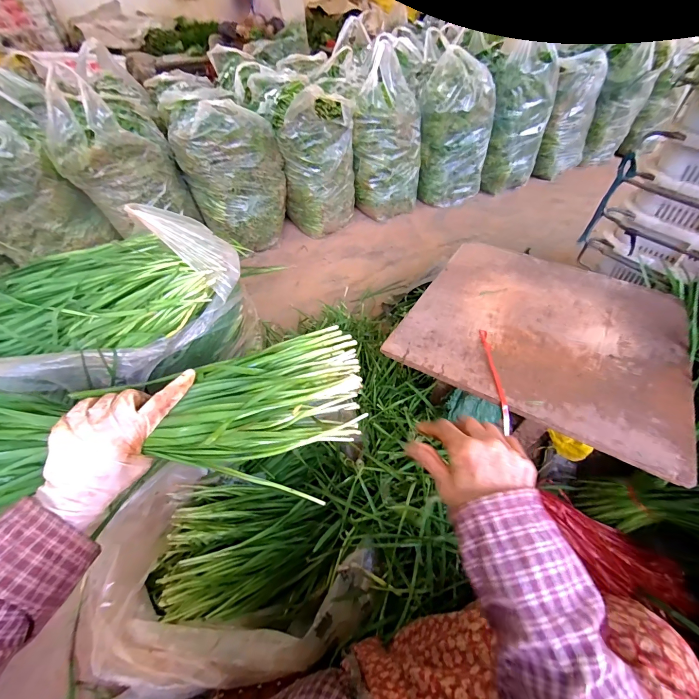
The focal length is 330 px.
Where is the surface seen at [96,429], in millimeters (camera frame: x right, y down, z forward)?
(-229, 73, 302)

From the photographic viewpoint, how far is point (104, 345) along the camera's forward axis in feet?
1.594

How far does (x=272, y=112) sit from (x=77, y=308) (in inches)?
42.38

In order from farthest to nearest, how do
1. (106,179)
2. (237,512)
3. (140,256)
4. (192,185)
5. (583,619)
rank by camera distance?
(192,185) → (106,179) → (237,512) → (140,256) → (583,619)

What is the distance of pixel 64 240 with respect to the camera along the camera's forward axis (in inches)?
45.58

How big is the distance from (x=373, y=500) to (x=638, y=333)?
0.551m

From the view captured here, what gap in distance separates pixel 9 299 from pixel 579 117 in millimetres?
2224

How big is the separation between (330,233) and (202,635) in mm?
1393

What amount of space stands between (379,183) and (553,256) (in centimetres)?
81.4

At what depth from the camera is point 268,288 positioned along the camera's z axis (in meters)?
1.252

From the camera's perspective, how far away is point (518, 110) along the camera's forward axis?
1.457 metres

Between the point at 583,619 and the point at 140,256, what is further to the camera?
the point at 140,256

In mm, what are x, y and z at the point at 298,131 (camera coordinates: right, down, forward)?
(-182, -775, 1182)

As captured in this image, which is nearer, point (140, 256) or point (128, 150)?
point (140, 256)

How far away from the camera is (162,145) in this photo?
3.889ft

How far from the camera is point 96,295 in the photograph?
53.4cm

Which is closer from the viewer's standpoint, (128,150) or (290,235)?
(128,150)

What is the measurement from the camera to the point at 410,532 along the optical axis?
0.567 m

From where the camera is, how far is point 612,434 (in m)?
0.451

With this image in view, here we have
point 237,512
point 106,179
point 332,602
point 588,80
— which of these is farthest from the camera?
point 588,80

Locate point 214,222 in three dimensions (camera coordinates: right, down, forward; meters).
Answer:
(-0.527, -0.497, 1.303)

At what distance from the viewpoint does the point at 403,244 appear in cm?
145.9

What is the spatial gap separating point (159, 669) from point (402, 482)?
1.411 feet
